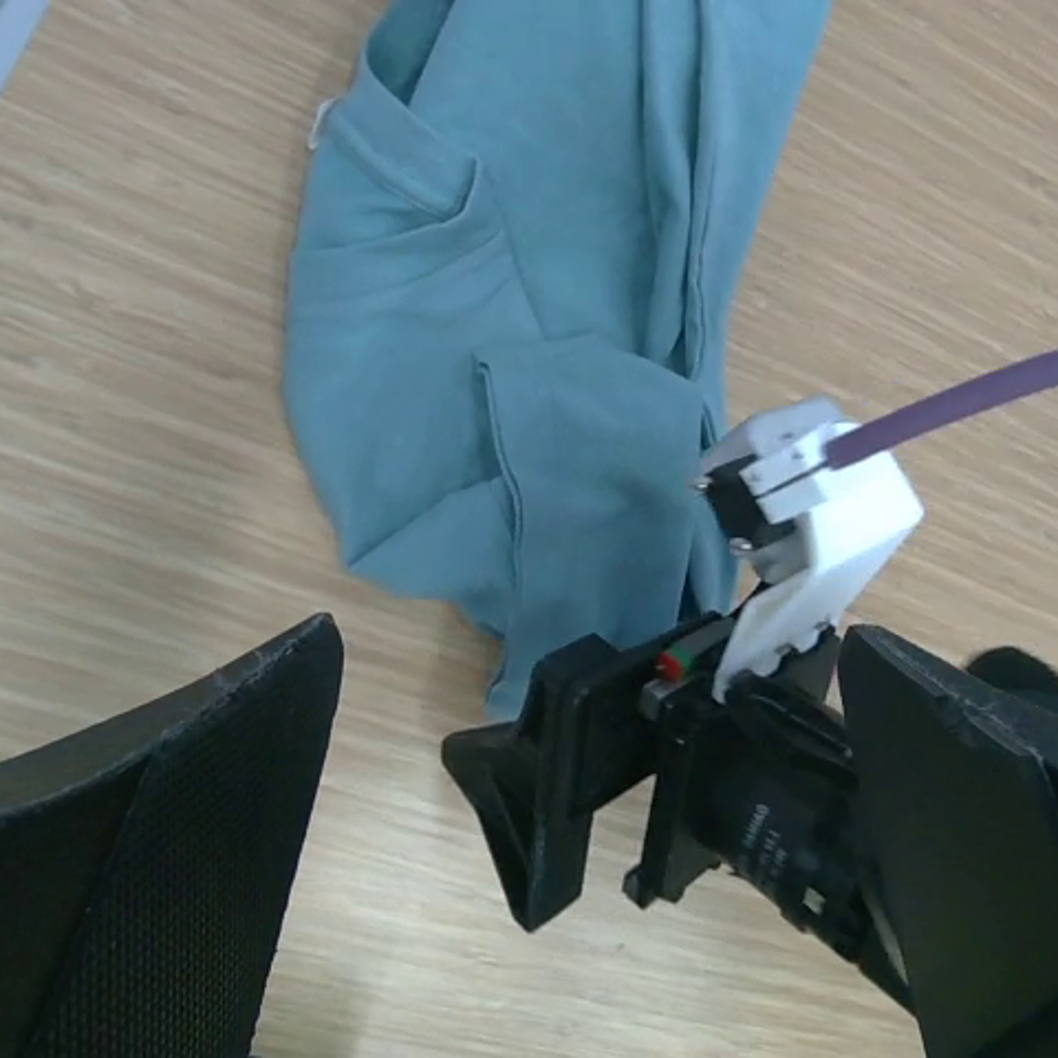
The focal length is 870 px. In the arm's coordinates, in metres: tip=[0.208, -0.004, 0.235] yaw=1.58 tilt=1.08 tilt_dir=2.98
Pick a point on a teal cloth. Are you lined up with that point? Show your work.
Teal cloth: pixel (538, 181)
Spot straight below the gripper: (435, 670)
Gap right in the image ≈ 0.032 m
Gap up in the image ≈ 0.206 m
Image right, in the arm's axes = (cos(yaw), sin(yaw)) = (cos(1.58), sin(1.58)) = (-0.009, 1.000)
Image up, in the arm's axes = (-sin(yaw), cos(yaw)) = (-1.000, -0.009)
Move = gap right * image right + gap up * image up = 0.032 * (-0.009, 1.000) + 0.206 * (-1.000, -0.009) = (-0.206, 0.030) m
Target = tip + move = (0.208, -0.004) + (-0.206, 0.030) = (0.002, 0.026) m
Length of the move = sqrt((-0.206)^2 + 0.030^2) = 0.208 m
Lined up (within 0.02 m)? 0.208 >= 0.02, so no
